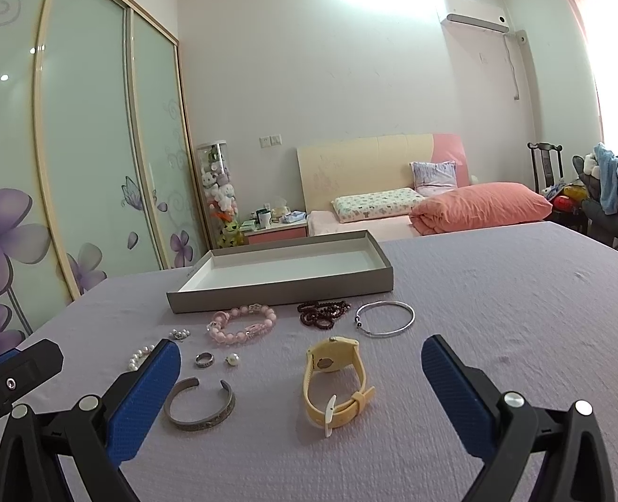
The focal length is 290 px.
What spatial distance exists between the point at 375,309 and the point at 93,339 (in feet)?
1.384

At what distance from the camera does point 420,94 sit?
7.222ft

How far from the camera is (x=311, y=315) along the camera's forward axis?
0.355 metres

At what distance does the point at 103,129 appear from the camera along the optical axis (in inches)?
44.04

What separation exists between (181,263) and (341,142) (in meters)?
1.568

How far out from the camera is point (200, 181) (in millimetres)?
2359

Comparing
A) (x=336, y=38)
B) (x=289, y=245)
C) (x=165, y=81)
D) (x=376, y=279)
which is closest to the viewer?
(x=376, y=279)

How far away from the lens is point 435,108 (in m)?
2.236

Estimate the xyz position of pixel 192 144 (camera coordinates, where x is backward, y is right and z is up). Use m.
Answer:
(-2.258, -1.001, 0.932)

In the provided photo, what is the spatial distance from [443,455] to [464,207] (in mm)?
1296

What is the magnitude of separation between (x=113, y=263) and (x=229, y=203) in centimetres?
120.2

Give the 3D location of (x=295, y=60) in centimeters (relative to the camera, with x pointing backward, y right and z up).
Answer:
(-210.2, -10.2, 162.8)

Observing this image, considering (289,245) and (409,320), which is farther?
(289,245)

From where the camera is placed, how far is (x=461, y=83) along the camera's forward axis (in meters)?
2.164

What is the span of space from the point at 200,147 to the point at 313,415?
229.1 cm

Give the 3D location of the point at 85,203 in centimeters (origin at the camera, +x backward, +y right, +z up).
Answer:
(-98.3, -97.5, 21.2)

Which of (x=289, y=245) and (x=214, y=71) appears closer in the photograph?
(x=289, y=245)

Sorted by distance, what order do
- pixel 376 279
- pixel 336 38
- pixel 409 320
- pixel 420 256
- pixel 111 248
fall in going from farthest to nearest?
pixel 336 38 → pixel 111 248 → pixel 420 256 → pixel 376 279 → pixel 409 320

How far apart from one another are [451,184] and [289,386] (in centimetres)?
242.3

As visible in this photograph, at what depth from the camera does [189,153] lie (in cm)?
223.5

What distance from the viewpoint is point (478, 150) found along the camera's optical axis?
7.688ft

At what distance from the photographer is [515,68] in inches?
82.08

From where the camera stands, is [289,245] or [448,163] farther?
[448,163]
